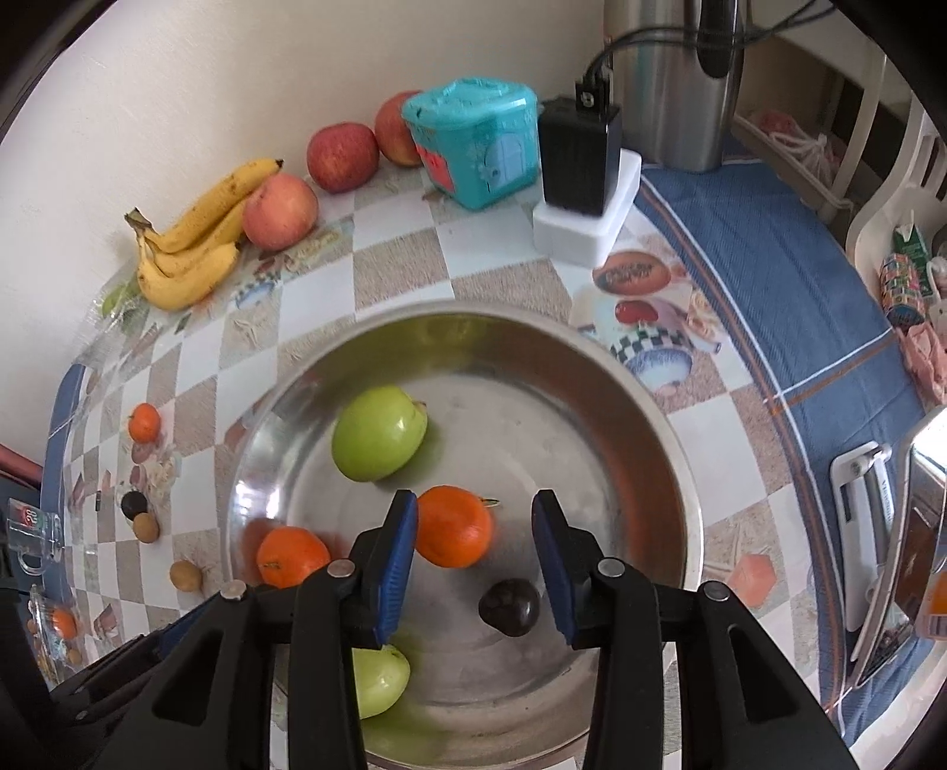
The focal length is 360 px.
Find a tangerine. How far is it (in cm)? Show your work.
Position in the image: (454, 526)
Endpoints: (454, 568), (457, 486)
Size in pixels = √((457 - 454)² + (568 - 486)²) = 82 px
Physical size ≈ 3.4 cm
Distance from the camera = focal length × physical size / size in pixels = 360 × 3.4 / 82 = 14.9 cm
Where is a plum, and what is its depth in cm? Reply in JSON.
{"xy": [508, 599], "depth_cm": 13.5}
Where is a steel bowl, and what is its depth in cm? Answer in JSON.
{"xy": [662, 427], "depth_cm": 13.3}
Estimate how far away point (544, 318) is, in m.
0.16
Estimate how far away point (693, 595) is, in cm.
6.7
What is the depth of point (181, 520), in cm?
20.2
